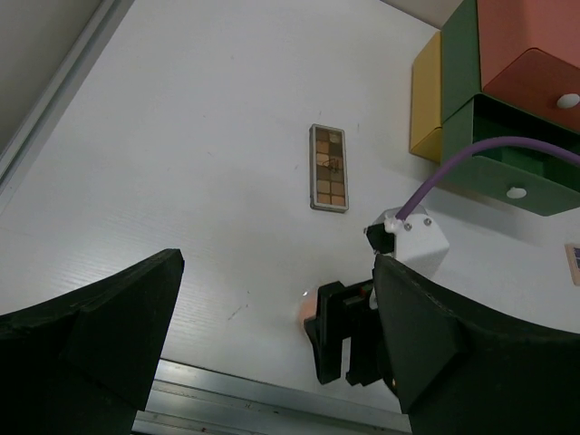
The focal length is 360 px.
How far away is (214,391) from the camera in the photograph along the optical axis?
1.213ft

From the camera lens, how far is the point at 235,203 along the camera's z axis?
0.445 metres

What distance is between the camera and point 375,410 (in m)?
0.412

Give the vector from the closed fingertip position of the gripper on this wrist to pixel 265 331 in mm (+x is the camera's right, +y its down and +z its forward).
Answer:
(-21, 109, 254)

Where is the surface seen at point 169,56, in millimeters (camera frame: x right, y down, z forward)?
(-168, -228, 491)

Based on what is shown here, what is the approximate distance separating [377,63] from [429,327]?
613 mm

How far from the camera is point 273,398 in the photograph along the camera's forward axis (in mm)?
384

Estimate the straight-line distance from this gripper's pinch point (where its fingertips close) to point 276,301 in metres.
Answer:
0.281

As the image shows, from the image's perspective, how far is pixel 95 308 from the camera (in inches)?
3.37

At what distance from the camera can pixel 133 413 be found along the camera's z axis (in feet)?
0.353

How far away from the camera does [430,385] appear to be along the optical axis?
8.8 centimetres

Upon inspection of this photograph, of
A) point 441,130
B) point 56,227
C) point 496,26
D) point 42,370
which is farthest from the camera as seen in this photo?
point 441,130

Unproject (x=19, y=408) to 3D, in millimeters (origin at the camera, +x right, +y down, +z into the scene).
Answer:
(-50, 35, 65)

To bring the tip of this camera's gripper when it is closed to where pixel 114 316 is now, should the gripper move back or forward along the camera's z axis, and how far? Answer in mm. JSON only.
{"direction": "back", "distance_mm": 54}

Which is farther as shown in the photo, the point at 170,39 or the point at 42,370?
the point at 170,39

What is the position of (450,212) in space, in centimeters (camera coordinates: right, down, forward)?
(24.8, -1.3, 54.6)

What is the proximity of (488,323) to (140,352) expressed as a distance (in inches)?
3.87

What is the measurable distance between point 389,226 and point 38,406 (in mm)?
232

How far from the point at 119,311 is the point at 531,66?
46.8 cm

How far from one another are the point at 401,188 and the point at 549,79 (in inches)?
8.49

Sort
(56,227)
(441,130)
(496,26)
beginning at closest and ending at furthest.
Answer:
(56,227), (496,26), (441,130)

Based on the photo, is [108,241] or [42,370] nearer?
[42,370]

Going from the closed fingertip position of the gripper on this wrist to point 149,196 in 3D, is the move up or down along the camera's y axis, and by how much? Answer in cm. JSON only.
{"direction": "up", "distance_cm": 4.6}

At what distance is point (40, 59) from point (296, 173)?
345 mm

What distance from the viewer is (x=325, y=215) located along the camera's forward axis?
478 mm

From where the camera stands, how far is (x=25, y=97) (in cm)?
42.2

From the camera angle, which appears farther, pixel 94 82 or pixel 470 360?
pixel 94 82
